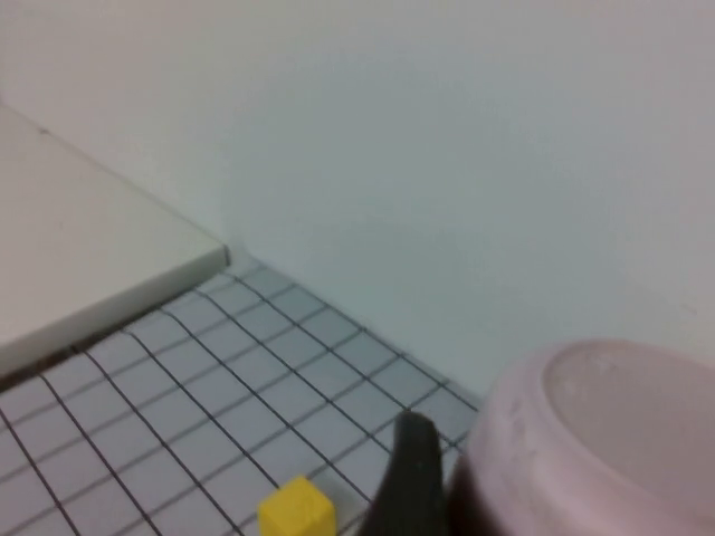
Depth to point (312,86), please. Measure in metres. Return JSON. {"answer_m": 0.501}
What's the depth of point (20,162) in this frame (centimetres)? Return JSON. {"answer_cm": 82.0}
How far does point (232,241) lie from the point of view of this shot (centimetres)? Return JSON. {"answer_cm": 69.4}
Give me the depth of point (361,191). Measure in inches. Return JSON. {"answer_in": 20.4}
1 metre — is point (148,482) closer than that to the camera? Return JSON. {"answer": true}
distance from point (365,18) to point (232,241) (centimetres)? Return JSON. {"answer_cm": 31.6}
